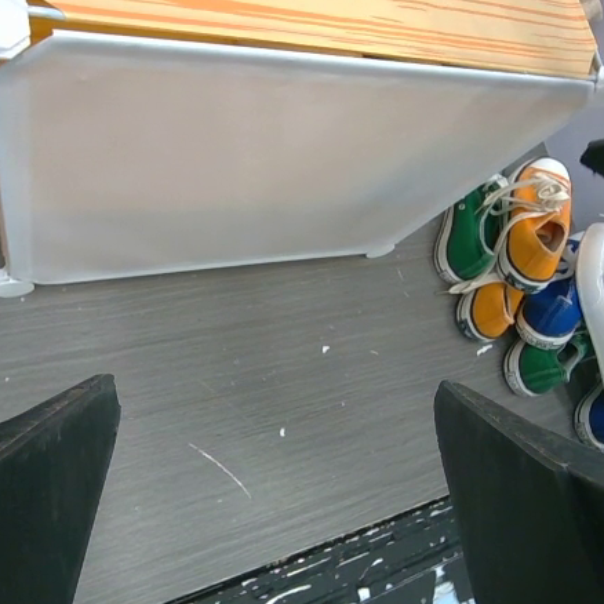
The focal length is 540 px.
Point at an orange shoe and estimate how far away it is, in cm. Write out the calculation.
Position in the image: (486, 309)
Edge pixels: (476, 339), (496, 283)
Apparent size = √((496 − 476)² + (339 − 283)²) = 59 px
Real size ≈ 7.3 cm
Distance from the camera = focal length × real size / apparent size = 540 × 7.3 / 59 = 66.8 cm
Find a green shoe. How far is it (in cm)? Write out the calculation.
Position in the image: (532, 370)
Edge pixels: (503, 372), (590, 356)
Apparent size = √((590 − 503)² + (372 − 356)²) = 88 px
Real size ≈ 11.2 cm
Distance from the camera = focal length × real size / apparent size = 540 × 11.2 / 88 = 68.7 cm
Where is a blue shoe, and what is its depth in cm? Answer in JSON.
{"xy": [550, 315], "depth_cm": 65.8}
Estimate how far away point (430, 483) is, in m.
0.608
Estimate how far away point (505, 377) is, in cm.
70.0
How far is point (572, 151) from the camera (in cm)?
90.5
